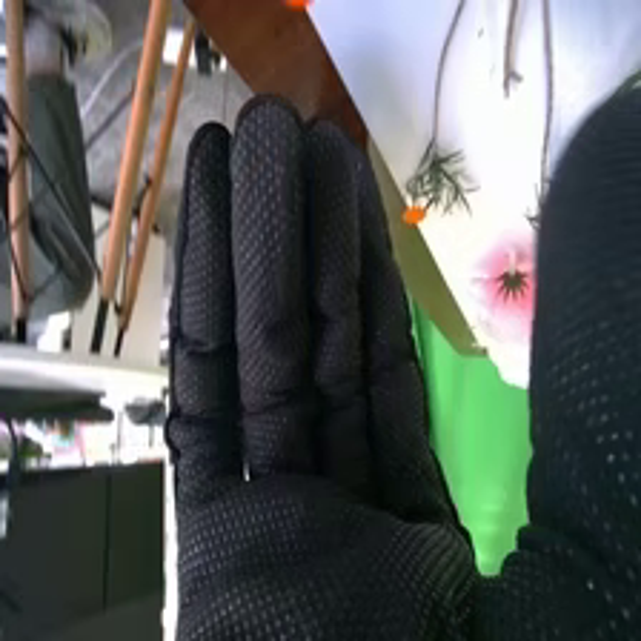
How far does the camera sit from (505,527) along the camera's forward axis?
1.117m

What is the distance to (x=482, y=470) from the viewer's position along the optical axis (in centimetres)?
117.2

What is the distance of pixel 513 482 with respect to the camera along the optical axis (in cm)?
112.2

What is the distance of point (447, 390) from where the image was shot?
49.93 inches

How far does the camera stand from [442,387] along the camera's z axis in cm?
128.1

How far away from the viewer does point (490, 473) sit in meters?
1.158

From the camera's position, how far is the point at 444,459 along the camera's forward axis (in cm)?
123.7

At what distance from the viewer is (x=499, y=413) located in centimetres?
117.2
